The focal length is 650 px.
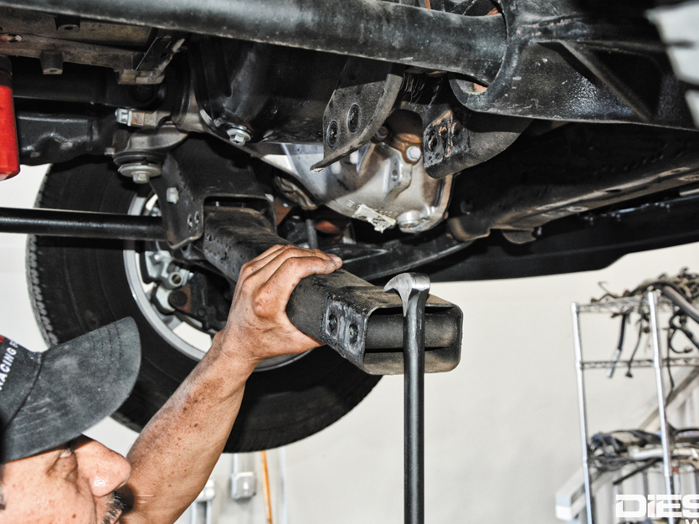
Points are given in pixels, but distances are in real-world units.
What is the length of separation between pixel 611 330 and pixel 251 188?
4611mm

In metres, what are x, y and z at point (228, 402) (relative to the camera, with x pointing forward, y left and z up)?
(1.13, 0.21, -0.25)

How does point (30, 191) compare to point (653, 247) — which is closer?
point (653, 247)

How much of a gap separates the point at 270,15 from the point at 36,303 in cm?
113

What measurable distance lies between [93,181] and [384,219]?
671 mm

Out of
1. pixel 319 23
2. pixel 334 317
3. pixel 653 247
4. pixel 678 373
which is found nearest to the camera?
pixel 319 23

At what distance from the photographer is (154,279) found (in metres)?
1.52

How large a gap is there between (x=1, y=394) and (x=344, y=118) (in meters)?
0.55

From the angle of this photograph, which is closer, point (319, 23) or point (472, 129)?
point (319, 23)

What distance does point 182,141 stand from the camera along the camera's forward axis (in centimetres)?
124

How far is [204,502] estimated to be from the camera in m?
3.37

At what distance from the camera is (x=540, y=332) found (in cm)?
487

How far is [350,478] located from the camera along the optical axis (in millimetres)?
4007

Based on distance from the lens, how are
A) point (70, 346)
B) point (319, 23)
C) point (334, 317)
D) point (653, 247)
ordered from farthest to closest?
point (653, 247)
point (70, 346)
point (334, 317)
point (319, 23)

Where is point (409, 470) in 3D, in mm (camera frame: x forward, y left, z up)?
(604, -57, -195)

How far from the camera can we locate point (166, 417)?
46.1 inches

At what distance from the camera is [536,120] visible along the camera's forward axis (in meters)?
0.96

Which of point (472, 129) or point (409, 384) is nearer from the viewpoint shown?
point (409, 384)

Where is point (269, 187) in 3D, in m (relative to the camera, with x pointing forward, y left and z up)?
(1.41, 0.17, 0.16)

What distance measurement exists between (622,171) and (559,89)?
434 millimetres

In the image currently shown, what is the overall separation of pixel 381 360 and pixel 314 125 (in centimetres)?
46

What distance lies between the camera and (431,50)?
558 millimetres

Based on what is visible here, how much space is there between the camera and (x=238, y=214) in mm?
1192
